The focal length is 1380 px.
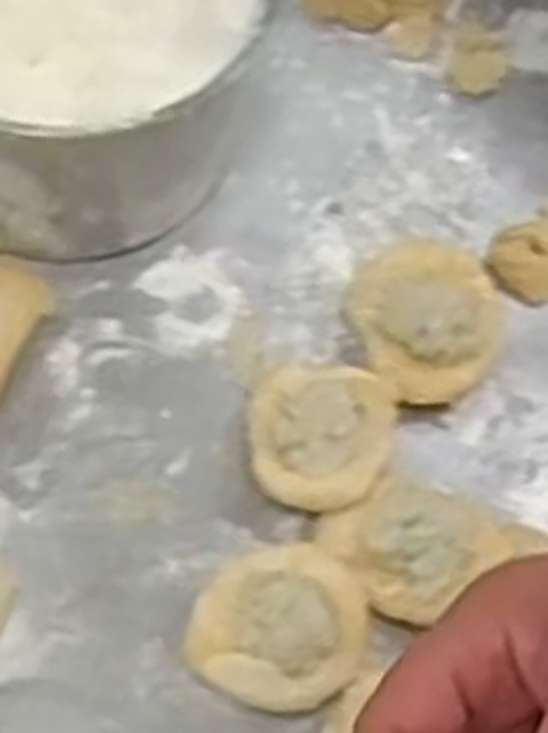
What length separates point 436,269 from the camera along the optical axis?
524mm

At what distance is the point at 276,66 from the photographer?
59.7 cm

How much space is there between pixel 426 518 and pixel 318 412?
0.168ft

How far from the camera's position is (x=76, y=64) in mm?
521

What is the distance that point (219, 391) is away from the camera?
0.507m

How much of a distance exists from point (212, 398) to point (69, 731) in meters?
0.131

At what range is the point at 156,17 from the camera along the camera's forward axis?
1.707ft

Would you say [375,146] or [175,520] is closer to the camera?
[175,520]

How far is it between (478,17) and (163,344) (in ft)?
0.738

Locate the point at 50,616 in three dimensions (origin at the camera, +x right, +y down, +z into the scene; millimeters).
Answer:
(-75, 84, 456)

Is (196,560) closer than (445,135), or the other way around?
(196,560)

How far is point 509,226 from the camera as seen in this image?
0.566m

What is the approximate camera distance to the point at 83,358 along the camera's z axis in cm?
51.0

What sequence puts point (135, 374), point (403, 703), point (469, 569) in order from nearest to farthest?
point (403, 703) < point (469, 569) < point (135, 374)

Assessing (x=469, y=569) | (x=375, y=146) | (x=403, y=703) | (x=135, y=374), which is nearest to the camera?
(x=403, y=703)

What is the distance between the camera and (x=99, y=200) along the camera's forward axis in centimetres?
50.1

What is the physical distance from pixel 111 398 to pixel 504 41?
25.2 cm

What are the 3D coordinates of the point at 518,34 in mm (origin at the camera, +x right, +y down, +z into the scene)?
(107, -147, 623)

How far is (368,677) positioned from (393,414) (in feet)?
0.324

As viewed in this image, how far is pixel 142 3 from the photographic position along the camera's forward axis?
52.4 centimetres

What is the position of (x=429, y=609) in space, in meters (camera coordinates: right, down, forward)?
(0.050, 0.080, 0.462)

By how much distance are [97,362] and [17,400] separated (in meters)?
0.034

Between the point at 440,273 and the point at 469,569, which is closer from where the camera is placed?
the point at 469,569
